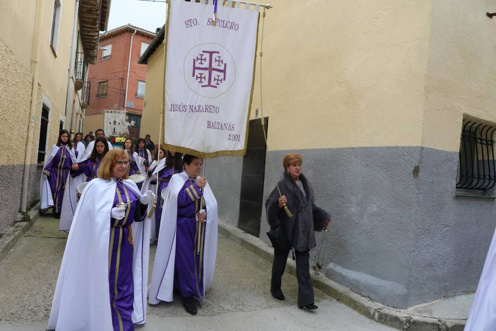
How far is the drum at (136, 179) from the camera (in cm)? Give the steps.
Edge pixels: (130, 179), (145, 175)
True span: about 14.7 cm
Span in the image = sqrt((145 - 130)^2 + (179 - 175)^2) = 16 px
Focal length: about 400 px
Depth = focal length * true span / span in the image = 400 * 14.7 / 16 = 367.5 cm
